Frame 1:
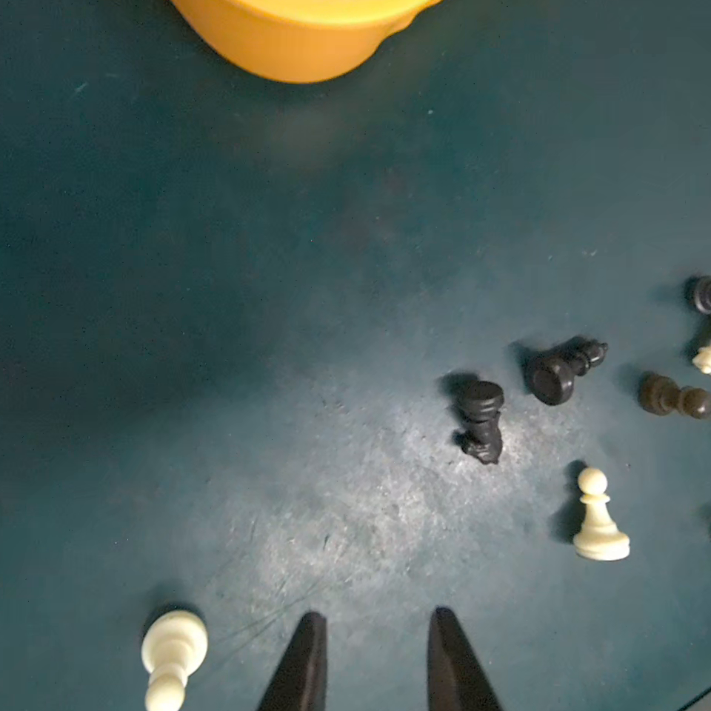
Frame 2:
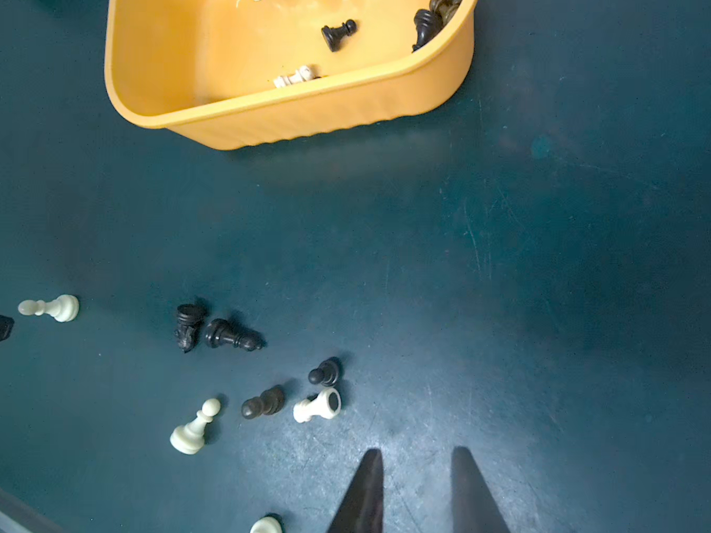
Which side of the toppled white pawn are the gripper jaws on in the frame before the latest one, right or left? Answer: right
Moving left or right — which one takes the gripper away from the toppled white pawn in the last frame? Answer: right
